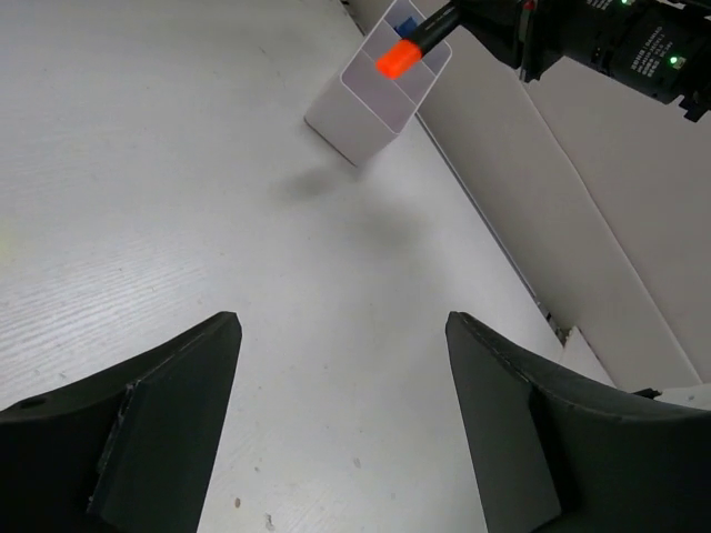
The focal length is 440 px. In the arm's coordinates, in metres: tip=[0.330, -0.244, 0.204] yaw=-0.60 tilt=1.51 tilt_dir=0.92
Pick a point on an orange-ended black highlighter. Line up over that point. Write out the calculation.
Orange-ended black highlighter: at (438, 27)
Going straight down, the gripper lands at: (159, 434)
Gap right in the image ≈ 0.097 m
Gap up in the image ≈ 0.323 m
Image right, in the arm's axes = (cos(yaw), sin(yaw)) = (cos(-0.60), sin(-0.60)) = (0.825, -0.565)
Image up, in the arm's axes = (-sin(yaw), cos(yaw)) = (0.565, 0.825)
Move = gap right * image right + gap up * image up = 0.097 * (0.825, -0.565) + 0.323 * (0.565, 0.825) = (0.263, 0.212) m
New position = tip + move = (0.330, -0.244) + (0.263, 0.212) = (0.593, -0.032) m
Length of the move = sqrt(0.263^2 + 0.212^2) = 0.338 m
Lined up to begin with (within 0.02 m)? 0.338 >= 0.02, so no
